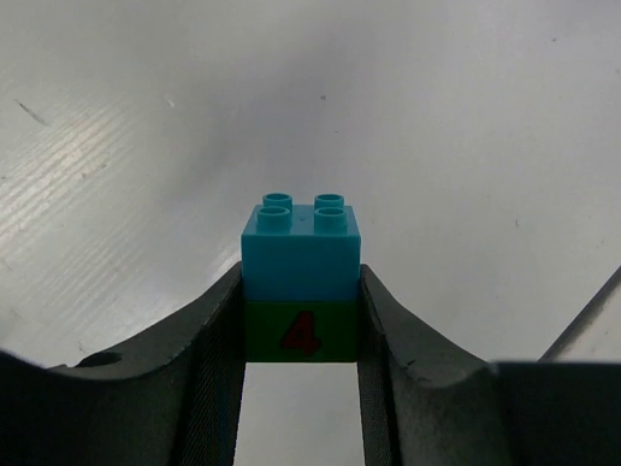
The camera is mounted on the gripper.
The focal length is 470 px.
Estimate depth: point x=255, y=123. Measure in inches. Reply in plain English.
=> Point x=255, y=123 sits 11.0 in from the camera.
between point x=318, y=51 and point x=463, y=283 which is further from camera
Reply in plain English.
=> Between point x=318, y=51 and point x=463, y=283, the greater distance from the camera belongs to point x=463, y=283.
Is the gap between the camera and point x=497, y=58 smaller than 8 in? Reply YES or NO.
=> NO.
